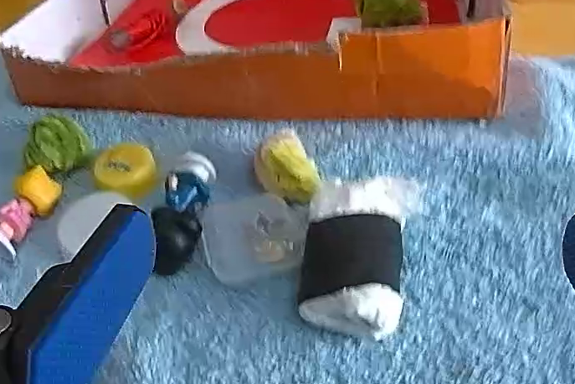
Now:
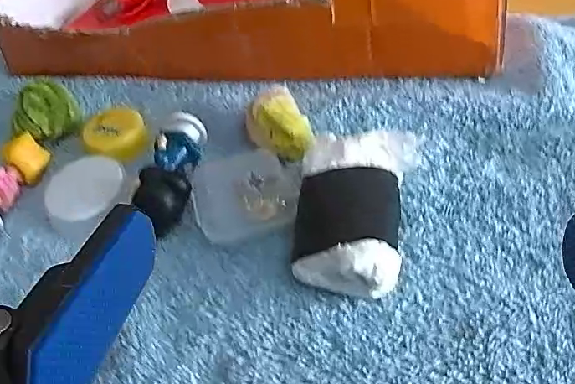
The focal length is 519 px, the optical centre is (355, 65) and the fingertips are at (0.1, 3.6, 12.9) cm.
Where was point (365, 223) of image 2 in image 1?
[369, 265]
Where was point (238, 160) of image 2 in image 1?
[246, 203]
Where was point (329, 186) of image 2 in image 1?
[334, 231]
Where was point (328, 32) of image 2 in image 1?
[335, 77]
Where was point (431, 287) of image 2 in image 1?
[430, 328]
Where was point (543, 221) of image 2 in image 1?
[538, 266]
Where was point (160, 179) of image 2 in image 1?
[171, 220]
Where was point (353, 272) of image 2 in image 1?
[357, 316]
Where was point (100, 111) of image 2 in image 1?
[111, 145]
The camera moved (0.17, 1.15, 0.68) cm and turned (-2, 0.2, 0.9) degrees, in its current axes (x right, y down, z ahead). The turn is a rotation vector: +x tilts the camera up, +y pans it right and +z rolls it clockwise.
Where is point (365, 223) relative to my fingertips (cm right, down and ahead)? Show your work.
Match in image 1: (369, 265)
Lens distortion: too large to triangulate
Depth by eye: about 15.1 cm
Right of the camera = (x - centre x) * depth / focal length = (365 - 355) * 15.1 / 519 = 0.3 cm
Down from the camera = (y - centre y) * depth / focal length = (223 - 65) * 15.1 / 519 = 4.6 cm
Offset = (right, down, depth) - fingertips = (0.3, 4.6, 15.1) - (0.1, 3.6, 12.9) = (0.2, 1.0, 2.2) cm
If I closed now, would that point be between the fingertips? no
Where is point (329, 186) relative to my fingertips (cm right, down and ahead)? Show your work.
Match in image 1: (334, 231)
Lens distortion: too large to triangulate
Depth by eye: about 16.5 cm
Right of the camera = (x - centre x) * depth / focal length = (329 - 355) * 16.5 / 519 = -0.8 cm
Down from the camera = (y - centre y) * depth / focal length = (186 - 65) * 16.5 / 519 = 3.8 cm
Offset = (right, down, depth) - fingertips = (-0.8, 3.8, 16.5) - (0.1, 3.6, 12.9) = (-0.9, 0.2, 3.6) cm
If I closed now, would that point be between the fingertips? no
